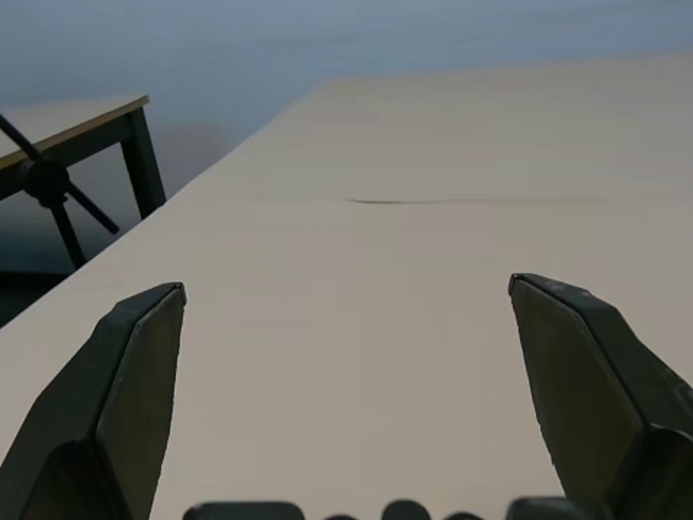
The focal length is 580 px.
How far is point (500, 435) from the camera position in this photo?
23.8 cm

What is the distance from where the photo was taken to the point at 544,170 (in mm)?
537

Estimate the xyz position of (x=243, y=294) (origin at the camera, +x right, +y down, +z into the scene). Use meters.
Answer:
(-0.069, 0.023, 0.381)

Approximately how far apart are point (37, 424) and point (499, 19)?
1.235 m

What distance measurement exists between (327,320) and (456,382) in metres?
0.094

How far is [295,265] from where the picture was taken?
41.5 centimetres

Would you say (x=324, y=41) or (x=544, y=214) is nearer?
(x=544, y=214)

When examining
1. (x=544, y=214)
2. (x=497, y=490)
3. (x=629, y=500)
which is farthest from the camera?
(x=544, y=214)

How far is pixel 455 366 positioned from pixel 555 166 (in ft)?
1.062

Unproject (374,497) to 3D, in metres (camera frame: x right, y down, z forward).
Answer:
(0.010, 0.090, 0.214)

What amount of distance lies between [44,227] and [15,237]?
17.7 cm

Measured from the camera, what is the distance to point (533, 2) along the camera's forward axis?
1116 mm

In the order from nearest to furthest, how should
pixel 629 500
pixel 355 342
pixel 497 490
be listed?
1. pixel 629 500
2. pixel 497 490
3. pixel 355 342

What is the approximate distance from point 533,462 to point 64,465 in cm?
19.4

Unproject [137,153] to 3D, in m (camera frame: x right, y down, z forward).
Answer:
(-0.509, -0.260, 1.372)

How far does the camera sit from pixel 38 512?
0.065 meters

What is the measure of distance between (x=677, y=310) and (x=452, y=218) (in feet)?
0.609

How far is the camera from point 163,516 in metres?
0.216

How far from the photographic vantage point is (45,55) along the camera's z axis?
1.593 meters

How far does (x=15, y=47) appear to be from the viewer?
1.606 metres

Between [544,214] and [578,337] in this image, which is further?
[544,214]

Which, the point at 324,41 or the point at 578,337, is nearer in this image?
the point at 578,337

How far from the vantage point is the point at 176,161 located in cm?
167.3
